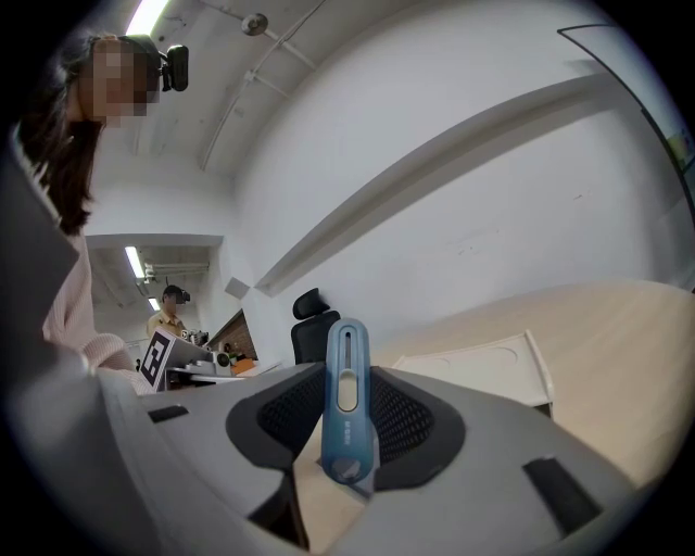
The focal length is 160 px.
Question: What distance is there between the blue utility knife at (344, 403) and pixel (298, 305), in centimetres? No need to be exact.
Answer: About 117 cm

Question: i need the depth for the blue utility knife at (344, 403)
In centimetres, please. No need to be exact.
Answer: About 10 cm

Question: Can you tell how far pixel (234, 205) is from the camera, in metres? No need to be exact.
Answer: About 1.64 m

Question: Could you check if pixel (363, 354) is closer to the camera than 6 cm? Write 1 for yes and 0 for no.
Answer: 0

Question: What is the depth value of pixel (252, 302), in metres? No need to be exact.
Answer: About 1.48 m

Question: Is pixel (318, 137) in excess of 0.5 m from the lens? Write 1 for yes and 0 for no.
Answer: 1

